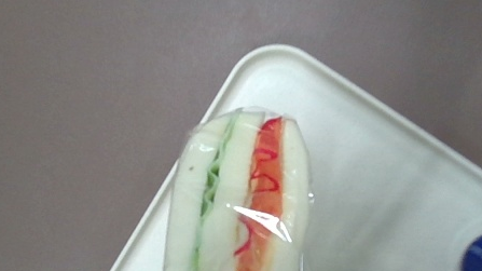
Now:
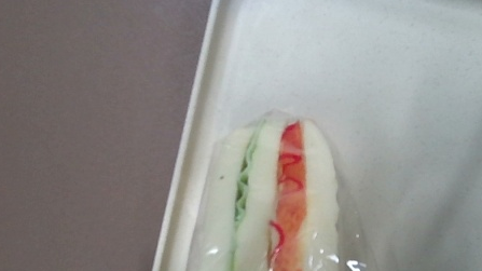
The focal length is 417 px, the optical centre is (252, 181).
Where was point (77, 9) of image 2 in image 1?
[141, 35]
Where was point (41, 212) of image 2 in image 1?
[69, 161]
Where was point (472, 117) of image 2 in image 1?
[371, 194]
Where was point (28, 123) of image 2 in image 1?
[80, 99]
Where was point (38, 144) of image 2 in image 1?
[83, 115]
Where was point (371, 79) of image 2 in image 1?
[317, 149]
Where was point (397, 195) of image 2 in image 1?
[310, 227]
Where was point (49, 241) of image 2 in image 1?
[68, 183]
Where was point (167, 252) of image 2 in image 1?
[150, 217]
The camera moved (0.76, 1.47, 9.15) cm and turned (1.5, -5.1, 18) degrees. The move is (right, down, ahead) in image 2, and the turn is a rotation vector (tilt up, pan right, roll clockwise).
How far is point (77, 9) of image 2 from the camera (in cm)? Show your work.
Same point in image 1: (141, 35)
Lens distortion: small
Without the rotation = (141, 35) rotated by (-1.5, 5.1, -18) degrees = (144, 85)
Disparity in y = 85 - 9 = 76 px
Pixels from centre = 85 - 181 = -96 px
Depth = (focal length * move down - pixels from centre * move ahead) / disparity = (417 * 1.47 - (-96) * 9.15) / 76 = (612.99 - (-878.4)) / 76 = 1491.39 / 76 = 19.6 cm
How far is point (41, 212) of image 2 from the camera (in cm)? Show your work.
Same point in image 1: (69, 161)
Lens distortion: small
Without the rotation = (69, 161) rotated by (-1.5, 5.1, -18) degrees = (115, 222)
Disparity in x = 115 - 41 = 74 px
Pixels from centre = 115 - 252 = -137 px
Depth = (focal length * move right - pixels from centre * move ahead) / disparity = (417 * 0.76 - (-137) * 9.15) / 74 = (316.92 - (-1253.55)) / 74 = 1570.47 / 74 = 21.2 cm
